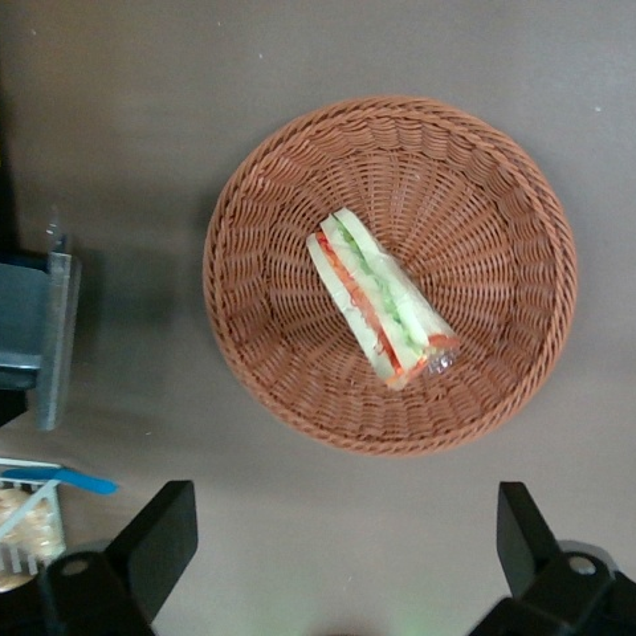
Which half of the photo could you skip when looking for the part of the reddish-brown wicker basket at pixel (518, 266), right or left? Answer: left
Would a gripper starting at the left edge of the image have less or more risk of hitting the reddish-brown wicker basket at pixel (518, 266) than one at the right edge? Answer: less
